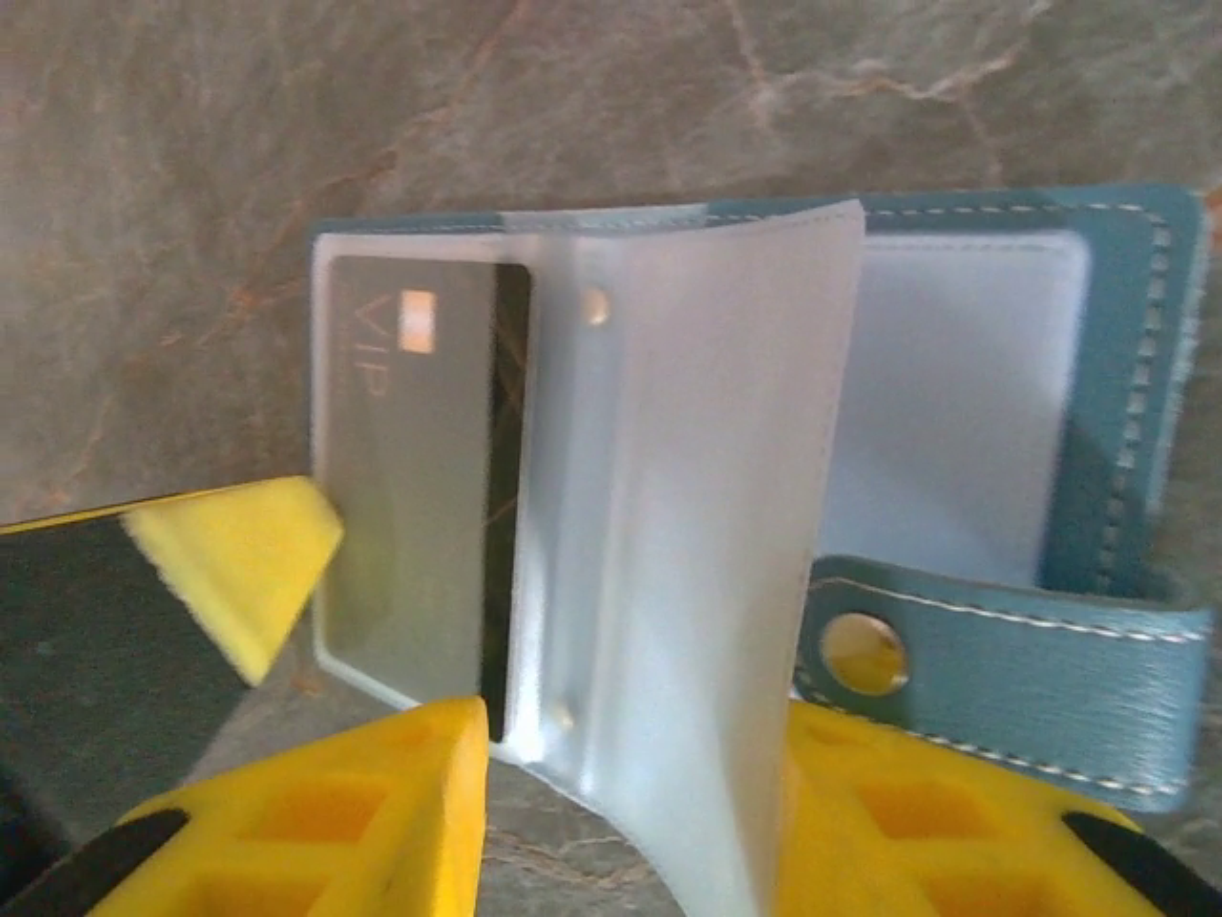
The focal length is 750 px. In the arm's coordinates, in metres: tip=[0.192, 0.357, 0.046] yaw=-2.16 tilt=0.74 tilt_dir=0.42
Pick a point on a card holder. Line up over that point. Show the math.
Card holder: pixel (1127, 440)
Where the gripper would land: (695, 689)
Error right in the image ≈ 0.049 m
Error up in the image ≈ 0.038 m
Image right, in the arm's axes = (cos(yaw), sin(yaw)) = (cos(-2.16), sin(-2.16)) = (-0.556, -0.831)
Image up, in the arm's axes = (-sin(yaw), cos(yaw)) = (0.831, -0.556)
Move = error right * image right + error up * image up = 0.049 * (-0.556, -0.831) + 0.038 * (0.831, -0.556) = (0.004, -0.062) m
Goal = tip + move = (0.192, 0.357) + (0.004, -0.062) = (0.196, 0.295) m
Length of the move = sqrt(0.004^2 + (-0.062)^2) = 0.062 m
Lined up to begin with (within 0.02 m)? 0.062 >= 0.02, so no
